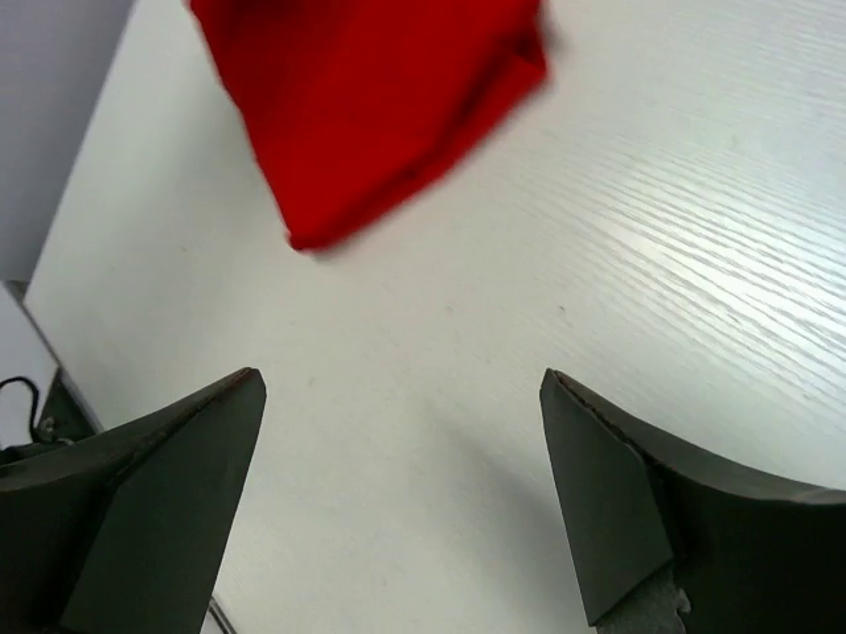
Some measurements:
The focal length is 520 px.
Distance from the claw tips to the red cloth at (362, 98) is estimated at 0.270 meters.
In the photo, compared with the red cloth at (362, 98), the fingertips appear lower.
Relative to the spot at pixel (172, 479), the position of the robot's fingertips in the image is higher.
